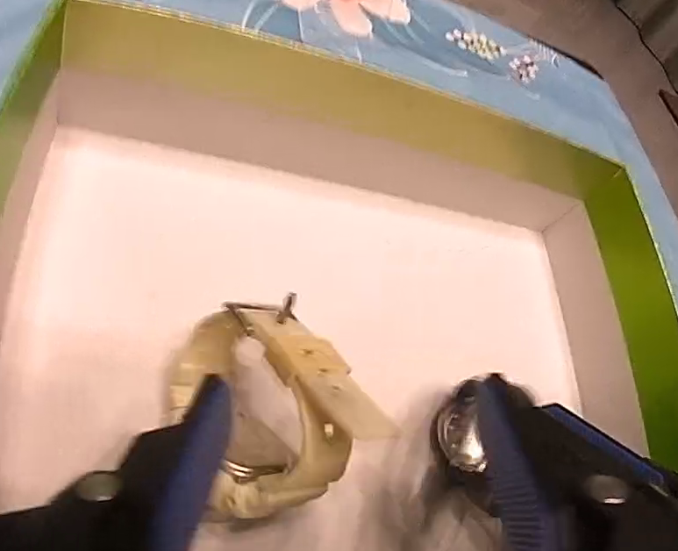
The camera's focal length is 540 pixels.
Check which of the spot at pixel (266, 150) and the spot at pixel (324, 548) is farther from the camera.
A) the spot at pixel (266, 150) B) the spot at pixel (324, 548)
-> A
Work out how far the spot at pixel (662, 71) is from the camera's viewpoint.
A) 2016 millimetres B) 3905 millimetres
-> A
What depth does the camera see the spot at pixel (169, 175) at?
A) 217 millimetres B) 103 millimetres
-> A
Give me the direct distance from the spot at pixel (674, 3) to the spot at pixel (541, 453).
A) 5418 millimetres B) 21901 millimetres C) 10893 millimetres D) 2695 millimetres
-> D
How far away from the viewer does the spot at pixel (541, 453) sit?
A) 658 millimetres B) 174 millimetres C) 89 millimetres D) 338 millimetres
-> C
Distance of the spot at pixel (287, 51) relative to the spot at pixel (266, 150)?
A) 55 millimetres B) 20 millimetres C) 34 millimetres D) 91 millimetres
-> A
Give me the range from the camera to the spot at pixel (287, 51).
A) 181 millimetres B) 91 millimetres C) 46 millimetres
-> A
